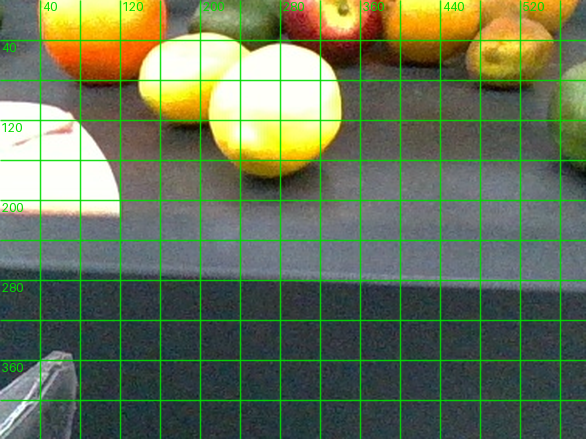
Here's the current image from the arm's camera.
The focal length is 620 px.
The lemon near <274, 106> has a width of 7.9 cm.
